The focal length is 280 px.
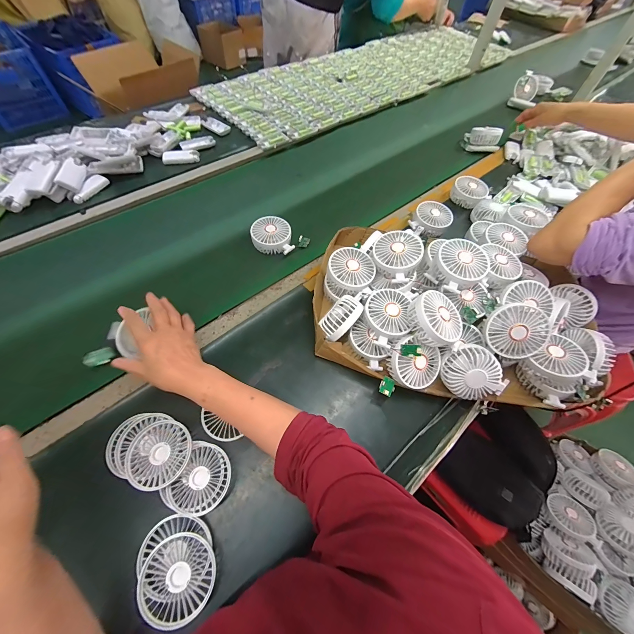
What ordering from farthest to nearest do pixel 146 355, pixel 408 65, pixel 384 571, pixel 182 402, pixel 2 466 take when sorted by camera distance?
pixel 408 65
pixel 182 402
pixel 146 355
pixel 2 466
pixel 384 571

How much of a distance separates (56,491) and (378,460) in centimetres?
46.4

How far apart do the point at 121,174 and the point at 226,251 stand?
14.52 inches

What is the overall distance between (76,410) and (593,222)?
875mm

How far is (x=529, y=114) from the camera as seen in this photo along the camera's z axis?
0.804 meters

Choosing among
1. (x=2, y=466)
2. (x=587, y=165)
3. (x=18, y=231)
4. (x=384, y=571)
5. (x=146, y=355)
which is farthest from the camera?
(x=587, y=165)

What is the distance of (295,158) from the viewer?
0.794 m

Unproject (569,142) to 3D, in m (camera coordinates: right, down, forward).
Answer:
(0.688, -0.477, 0.762)

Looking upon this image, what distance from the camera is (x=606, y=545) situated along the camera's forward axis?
595mm

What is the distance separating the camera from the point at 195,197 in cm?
68.7

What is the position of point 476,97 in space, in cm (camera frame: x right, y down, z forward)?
(58.7, -80.7, 102.7)

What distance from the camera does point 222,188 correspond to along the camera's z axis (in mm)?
713

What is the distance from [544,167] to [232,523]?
1094mm

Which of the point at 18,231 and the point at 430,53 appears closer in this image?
the point at 18,231

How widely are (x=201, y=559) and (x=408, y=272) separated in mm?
523

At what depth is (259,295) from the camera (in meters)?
0.563

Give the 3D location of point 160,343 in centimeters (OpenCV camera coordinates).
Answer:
(-21.7, 3.7, 38.8)

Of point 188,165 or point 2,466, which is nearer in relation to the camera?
point 2,466

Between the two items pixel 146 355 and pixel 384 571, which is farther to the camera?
pixel 146 355

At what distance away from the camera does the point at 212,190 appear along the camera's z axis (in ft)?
2.322

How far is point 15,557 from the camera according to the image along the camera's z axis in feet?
0.877

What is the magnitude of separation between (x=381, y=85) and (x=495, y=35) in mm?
764

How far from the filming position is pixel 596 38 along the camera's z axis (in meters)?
1.443
